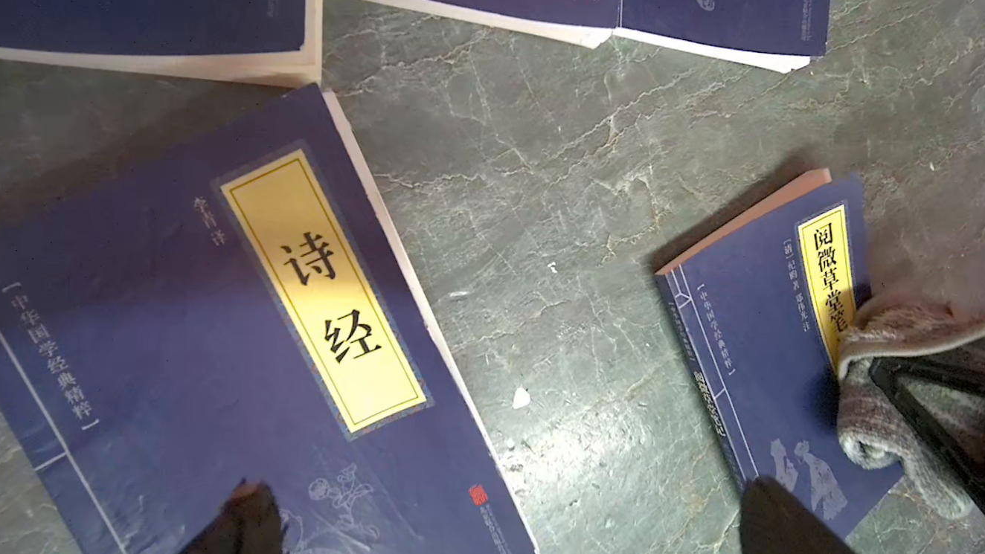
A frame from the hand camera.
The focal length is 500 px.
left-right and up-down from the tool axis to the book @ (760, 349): right: 13.6 cm, down: 9.4 cm
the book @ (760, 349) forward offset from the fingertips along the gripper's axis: 15.3 cm
